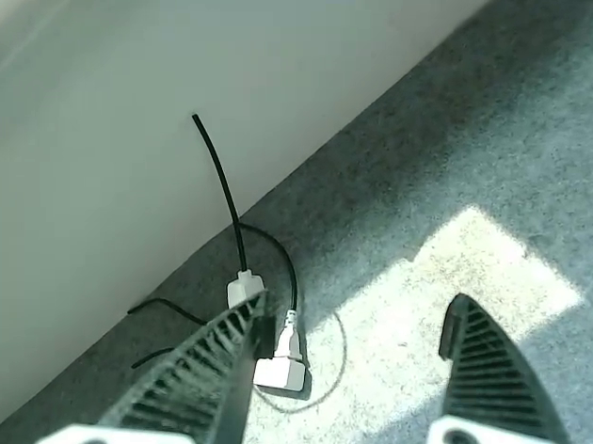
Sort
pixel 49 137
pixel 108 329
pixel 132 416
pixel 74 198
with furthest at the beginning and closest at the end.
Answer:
pixel 108 329
pixel 74 198
pixel 49 137
pixel 132 416

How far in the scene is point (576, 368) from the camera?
25.9 centimetres

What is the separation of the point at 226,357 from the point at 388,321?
0.25 meters

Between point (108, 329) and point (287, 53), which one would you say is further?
point (108, 329)

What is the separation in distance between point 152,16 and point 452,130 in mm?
244

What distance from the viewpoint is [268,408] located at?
34.7 centimetres

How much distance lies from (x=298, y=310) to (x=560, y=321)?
0.635 feet

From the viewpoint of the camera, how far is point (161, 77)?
0.982ft

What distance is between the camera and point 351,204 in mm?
378

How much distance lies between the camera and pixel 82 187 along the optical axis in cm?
33.3

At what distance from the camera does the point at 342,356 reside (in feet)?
1.09

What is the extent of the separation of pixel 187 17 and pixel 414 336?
271mm

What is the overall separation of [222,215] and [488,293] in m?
0.25

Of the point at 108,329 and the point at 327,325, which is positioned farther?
the point at 108,329

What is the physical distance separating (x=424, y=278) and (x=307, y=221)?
0.12m

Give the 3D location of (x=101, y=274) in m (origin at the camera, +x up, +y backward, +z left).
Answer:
(-0.049, -0.405, 0.184)

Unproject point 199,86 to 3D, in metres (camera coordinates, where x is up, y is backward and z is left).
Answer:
(0.101, -0.317, 0.072)

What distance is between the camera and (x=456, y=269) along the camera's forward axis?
315 millimetres

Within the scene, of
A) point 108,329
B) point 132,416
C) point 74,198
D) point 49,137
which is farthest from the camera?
point 108,329

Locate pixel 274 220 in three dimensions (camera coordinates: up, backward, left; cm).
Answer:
(0.1, -41.2, 2.1)

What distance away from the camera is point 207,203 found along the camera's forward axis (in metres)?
0.40

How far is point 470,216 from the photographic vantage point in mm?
324

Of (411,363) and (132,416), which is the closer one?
(132,416)
